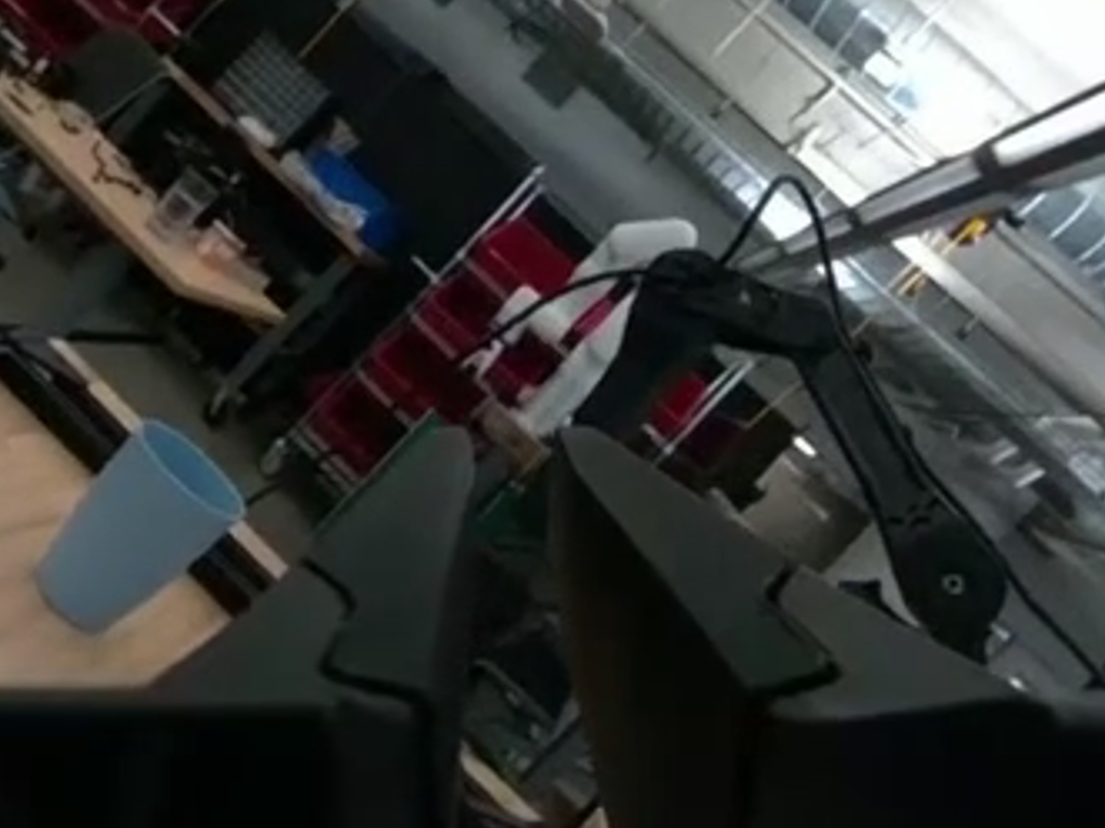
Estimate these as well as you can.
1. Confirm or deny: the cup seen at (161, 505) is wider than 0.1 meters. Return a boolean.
false
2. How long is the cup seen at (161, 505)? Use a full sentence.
The physical length of the cup seen at (161, 505) comes to roughly 0.116 meters.
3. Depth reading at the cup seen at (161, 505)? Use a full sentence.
The camera depth at the cup seen at (161, 505) is 0.584 meters.
